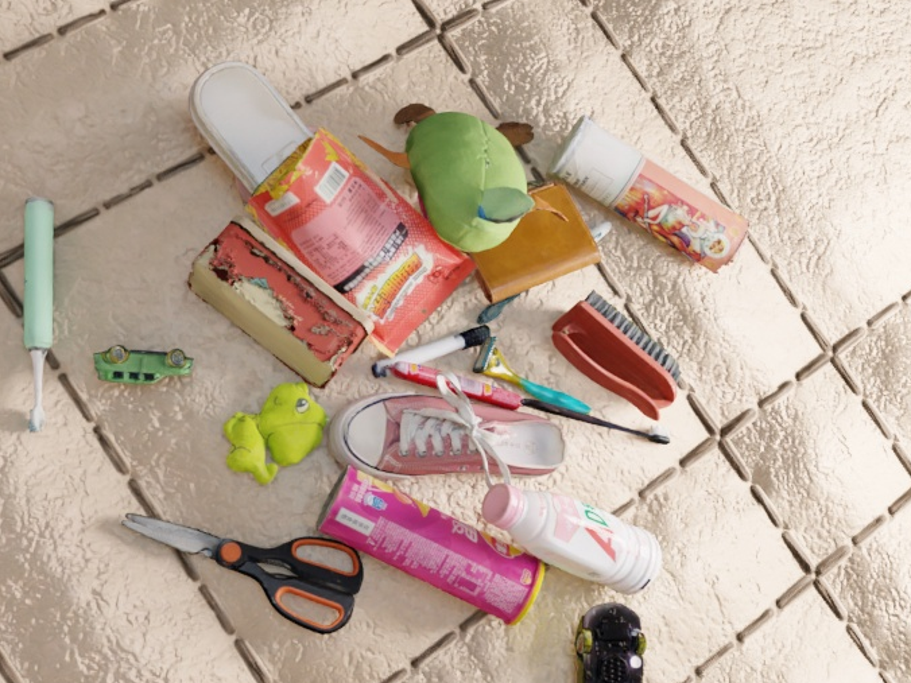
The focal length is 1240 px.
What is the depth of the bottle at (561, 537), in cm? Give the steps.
Edge pixels: (482, 500), (660, 571)
Real size across the view ~ 18.1 cm
Size in the image = sqrt((660 - 482)**2 + (571 - 500)**2) = 192 px
Depth = focal length * real size / size in the image = 1240 * 18.1 / 192 = 116.9 cm
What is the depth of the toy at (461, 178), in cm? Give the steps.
Edge pixels: (400, 108), (506, 241)
Real size across the view ~ 16.8 cm
Size in the image = sqrt((506 - 400)**2 + (241 - 108)**2) = 170 px
Depth = focal length * real size / size in the image = 1240 * 16.8 / 170 = 122.5 cm
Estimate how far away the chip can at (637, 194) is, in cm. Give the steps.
Edge pixels: (564, 142), (736, 254)
Real size across the view ~ 21.9 cm
Size in the image = sqrt((736 - 564)**2 + (254 - 142)**2) = 205 px
Depth = focal length * real size / size in the image = 1240 * 21.9 / 205 = 132.5 cm
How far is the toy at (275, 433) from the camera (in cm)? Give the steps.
Edge pixels: (228, 468), (321, 405)
Real size across the view ~ 10.6 cm
Size in the image = sqrt((321 - 228)**2 + (468 - 405)**2) = 112 px
Depth = focal length * real size / size in the image = 1240 * 10.6 / 112 = 117.4 cm
